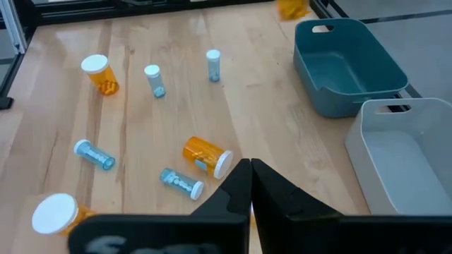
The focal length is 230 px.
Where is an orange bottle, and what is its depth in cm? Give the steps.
Pixel: (203, 154)
Edge pixels: (200, 167), (213, 145)
Apparent size = √((213 - 200)² + (167 - 145)²) = 26 px
Real size ≈ 3.8 cm
Depth = focal length · real size / apparent size = 230 · 3.8 / 26 = 33.6 cm
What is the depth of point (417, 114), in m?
0.36
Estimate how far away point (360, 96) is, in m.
0.35
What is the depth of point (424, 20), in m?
2.10
